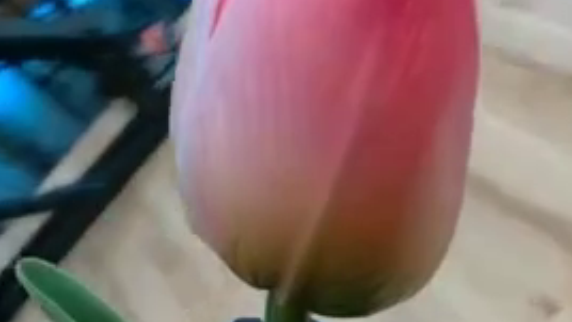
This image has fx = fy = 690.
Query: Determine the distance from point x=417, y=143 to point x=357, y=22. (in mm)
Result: Roughly 16 mm.
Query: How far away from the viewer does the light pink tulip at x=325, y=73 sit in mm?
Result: It's about 83 mm away.
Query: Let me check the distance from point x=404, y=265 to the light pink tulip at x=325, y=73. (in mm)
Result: I'd say 27 mm.
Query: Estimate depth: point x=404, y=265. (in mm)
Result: The depth is 91 mm.
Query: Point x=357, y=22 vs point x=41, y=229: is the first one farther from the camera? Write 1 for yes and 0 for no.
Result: 0
